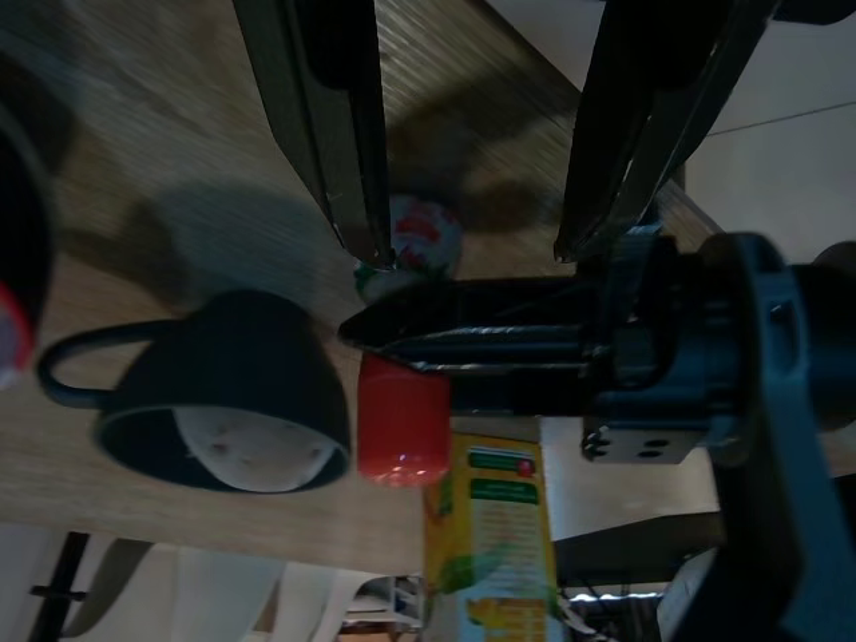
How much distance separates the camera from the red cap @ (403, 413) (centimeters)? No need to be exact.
15 centimeters
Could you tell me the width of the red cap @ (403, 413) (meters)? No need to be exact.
0.03 meters
